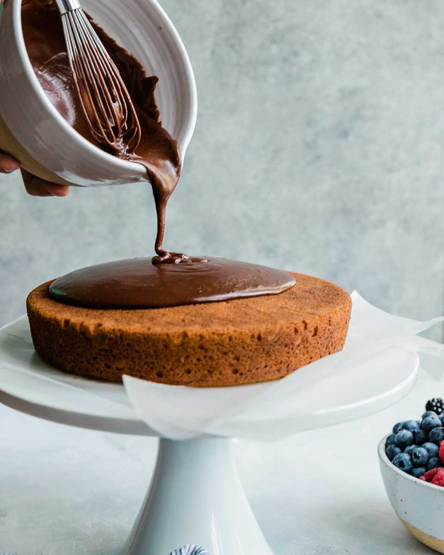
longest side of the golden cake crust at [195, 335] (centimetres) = 21.3
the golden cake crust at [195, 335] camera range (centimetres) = 65.1
